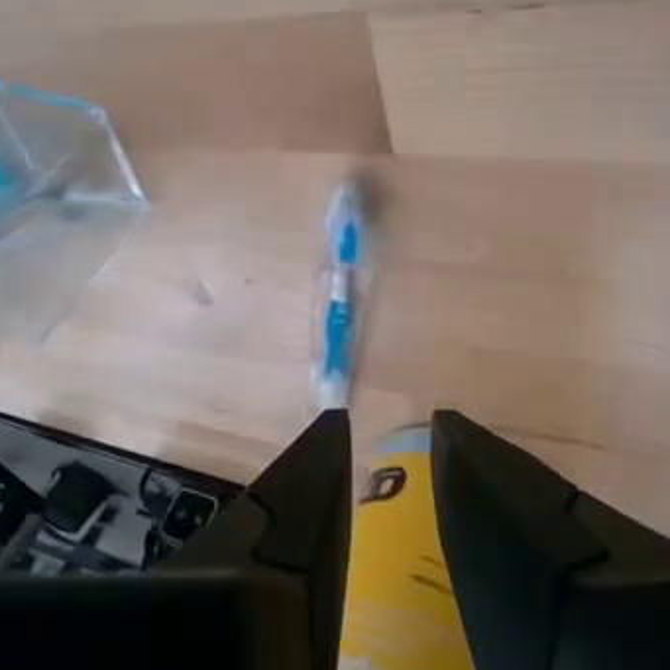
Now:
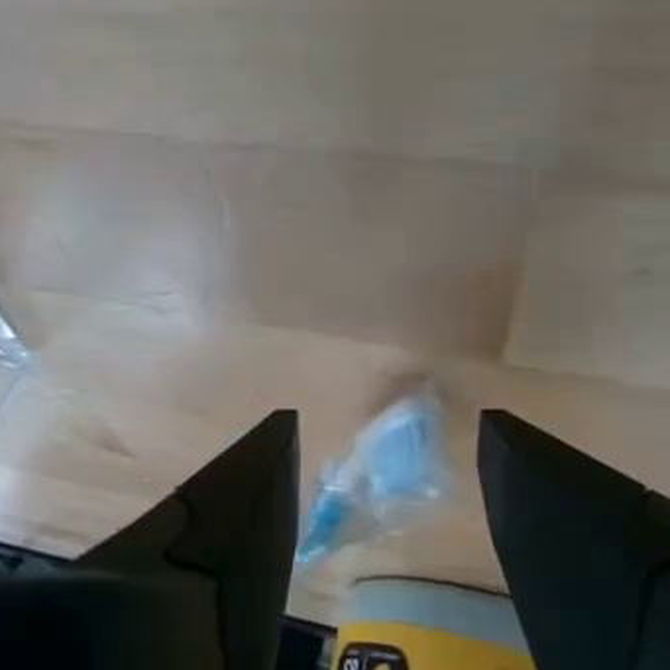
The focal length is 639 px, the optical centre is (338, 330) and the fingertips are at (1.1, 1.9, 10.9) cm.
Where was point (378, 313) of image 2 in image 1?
[317, 127]
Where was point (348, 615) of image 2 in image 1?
[371, 458]
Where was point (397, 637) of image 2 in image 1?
[400, 461]
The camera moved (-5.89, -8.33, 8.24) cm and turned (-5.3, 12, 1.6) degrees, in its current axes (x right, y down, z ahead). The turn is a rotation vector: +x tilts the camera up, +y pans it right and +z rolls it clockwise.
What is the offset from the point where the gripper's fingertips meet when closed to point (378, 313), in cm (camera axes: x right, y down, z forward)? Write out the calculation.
Match in image 1: (317, 127)
Lens distortion: small
With the camera's turn undone = (317, 127) rotated by (5.3, -12, -1.6) degrees = (170, 55)
Shift in y = 55 - 313 = -258 px
Pixels from centre = 55 - 330 = -275 px
Depth = (focal length * move down - pixels from centre * move ahead) / shift = (639 * (-8.33) - (-275) * 8.24) / (-258) = (-5322.87 - (-2266)) / (-258) = -3056.87 / (-258) = 11.8 cm
Right of the camera = (x - centre x) * depth / focal length = (378 - 338) * 11.8 / 639 = 0.7 cm
Down from the camera = (y - centre y) * depth / focal length = (313 - 330) * 11.8 / 639 = -0.3 cm
From the fingertips = (right, down, depth) - fingertips = (0.7, -0.3, 11.8) - (1.1, 1.9, 10.9) = (-0.4, -2.2, 0.9) cm
Would the fingertips close on that exact spot? no
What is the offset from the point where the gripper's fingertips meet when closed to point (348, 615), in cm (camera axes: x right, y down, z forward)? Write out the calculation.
Match in image 1: (371, 458)
Lens distortion: small
With the camera's turn undone = (371, 458) rotated by (5.3, -12, -1.6) degrees = (239, 399)
Shift in y = 399 - 615 = -216 px
Pixels from centre = 399 - 330 = 69 px
Depth = (focal length * move down - pixels from centre * move ahead) / shift = (639 * (-8.33) - 69 * 8.24) / (-216) = (-5322.87 - 568.56) / (-216) = -5891.43 / (-216) = 27.3 cm
Right of the camera = (x - centre x) * depth / focal length = (348 - 338) * 27.3 / 639 = 0.4 cm
Down from the camera = (y - centre y) * depth / focal length = (615 - 330) * 27.3 / 639 = 12.2 cm
From the fingertips = (right, down, depth) - fingertips = (0.4, 12.2, 27.3) - (1.1, 1.9, 10.9) = (-0.7, 10.3, 16.4) cm
Would the fingertips close on that exact spot? no
